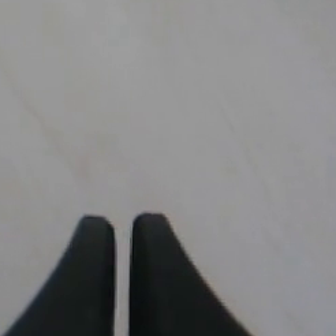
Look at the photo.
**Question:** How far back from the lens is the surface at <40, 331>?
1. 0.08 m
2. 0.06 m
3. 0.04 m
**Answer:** 1

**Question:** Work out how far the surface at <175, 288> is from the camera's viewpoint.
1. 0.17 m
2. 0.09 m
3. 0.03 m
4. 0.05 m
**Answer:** 2

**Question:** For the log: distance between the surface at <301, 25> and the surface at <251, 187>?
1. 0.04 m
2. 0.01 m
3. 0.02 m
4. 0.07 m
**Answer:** 4

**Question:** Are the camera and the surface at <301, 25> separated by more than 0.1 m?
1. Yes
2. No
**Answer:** 1

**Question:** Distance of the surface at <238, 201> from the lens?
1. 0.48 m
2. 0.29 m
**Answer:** 2

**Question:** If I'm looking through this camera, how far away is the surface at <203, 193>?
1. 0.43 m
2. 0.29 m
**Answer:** 2

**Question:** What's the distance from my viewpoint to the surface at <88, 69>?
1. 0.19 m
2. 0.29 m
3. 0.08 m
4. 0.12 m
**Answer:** 2

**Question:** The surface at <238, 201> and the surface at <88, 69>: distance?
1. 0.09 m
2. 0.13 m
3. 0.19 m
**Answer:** 1

